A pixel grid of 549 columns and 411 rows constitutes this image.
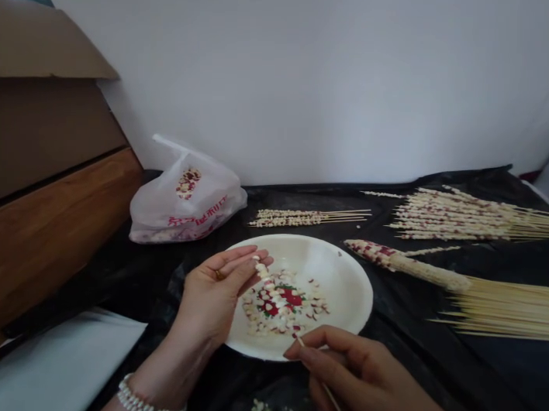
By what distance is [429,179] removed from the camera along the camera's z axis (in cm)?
62.3

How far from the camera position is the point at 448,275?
0.342m

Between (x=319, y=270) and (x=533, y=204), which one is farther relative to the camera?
(x=533, y=204)

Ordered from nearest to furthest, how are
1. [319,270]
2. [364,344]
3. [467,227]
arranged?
[364,344]
[319,270]
[467,227]

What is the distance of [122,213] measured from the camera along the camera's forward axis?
548 mm

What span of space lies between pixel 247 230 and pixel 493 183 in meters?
0.565

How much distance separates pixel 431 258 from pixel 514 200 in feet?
1.008

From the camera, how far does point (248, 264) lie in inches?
11.12

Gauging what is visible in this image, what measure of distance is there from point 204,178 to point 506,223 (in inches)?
21.18

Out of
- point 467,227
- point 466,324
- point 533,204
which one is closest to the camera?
point 466,324

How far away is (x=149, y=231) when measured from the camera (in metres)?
0.456

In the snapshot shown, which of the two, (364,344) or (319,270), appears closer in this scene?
(364,344)

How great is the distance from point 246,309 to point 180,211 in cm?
23.0

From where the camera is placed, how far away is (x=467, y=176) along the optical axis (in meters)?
0.605

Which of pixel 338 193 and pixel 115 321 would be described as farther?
pixel 338 193

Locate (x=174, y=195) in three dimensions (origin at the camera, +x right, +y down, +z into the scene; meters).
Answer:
(-0.172, -0.022, 0.401)

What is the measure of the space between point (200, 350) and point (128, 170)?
0.548 meters

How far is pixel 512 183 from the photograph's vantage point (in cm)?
54.5

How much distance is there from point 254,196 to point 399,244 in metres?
0.354

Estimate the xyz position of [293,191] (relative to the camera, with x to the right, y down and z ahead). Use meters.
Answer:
(0.049, -0.048, 0.640)

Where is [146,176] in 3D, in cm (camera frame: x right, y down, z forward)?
(-35.6, -10.8, 64.4)

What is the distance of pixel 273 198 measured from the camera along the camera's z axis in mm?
614

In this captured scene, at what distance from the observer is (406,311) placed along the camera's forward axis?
325 millimetres
